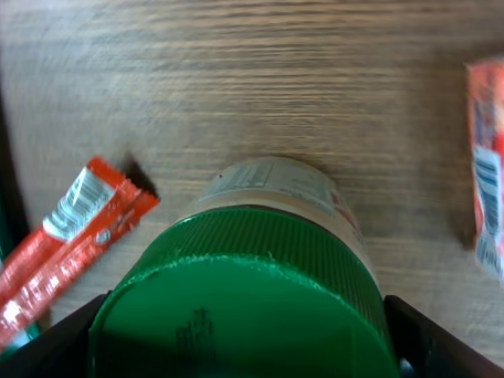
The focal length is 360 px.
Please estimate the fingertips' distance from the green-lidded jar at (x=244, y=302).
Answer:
30 millimetres
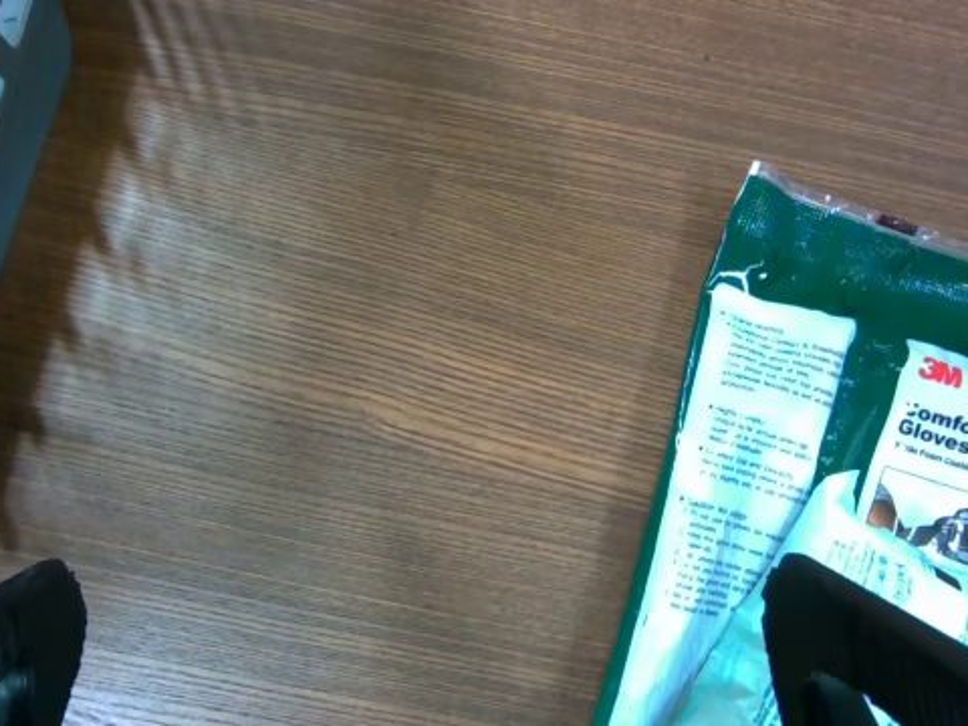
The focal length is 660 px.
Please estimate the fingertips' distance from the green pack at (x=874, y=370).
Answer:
213 millimetres
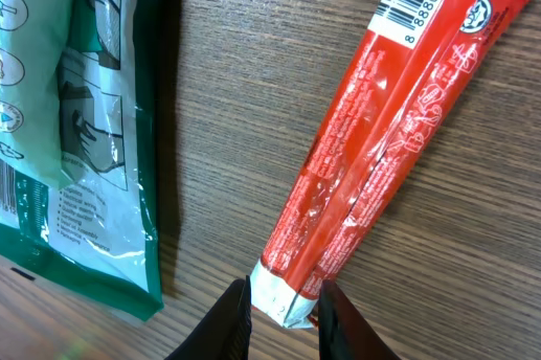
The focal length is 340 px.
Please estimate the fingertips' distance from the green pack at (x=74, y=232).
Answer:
122 millimetres
